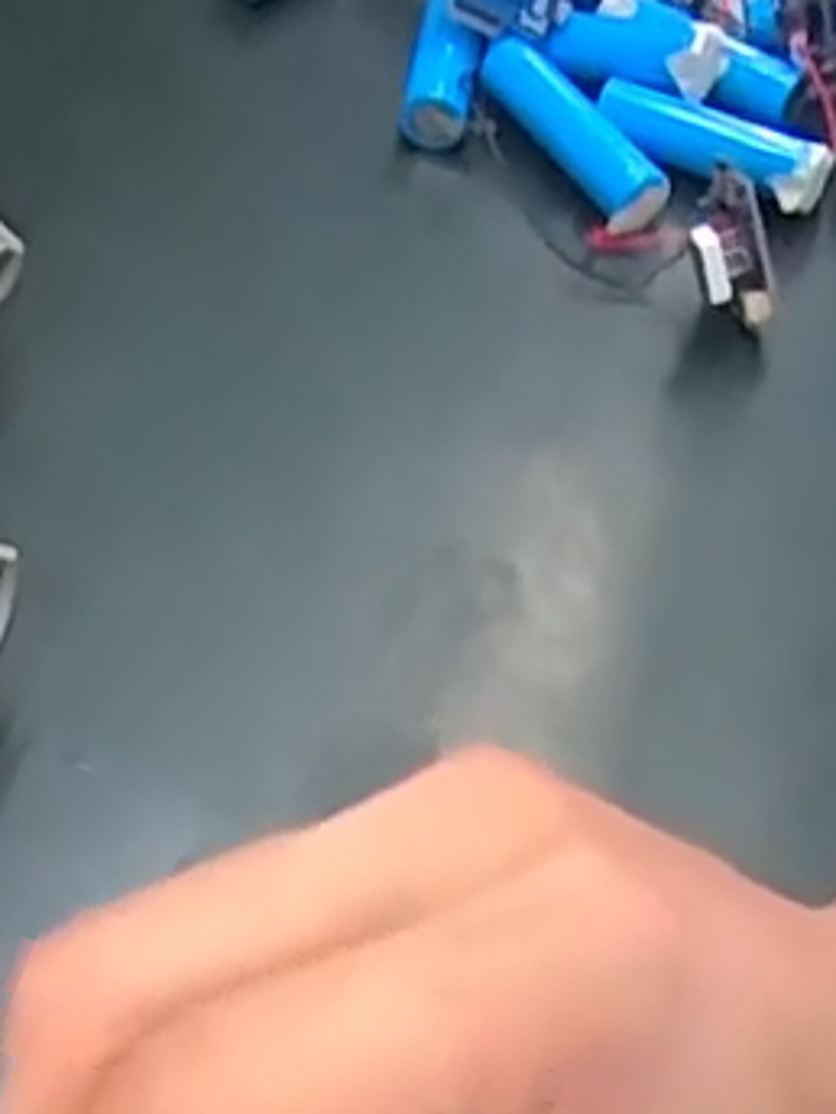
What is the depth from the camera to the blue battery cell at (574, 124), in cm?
39.2
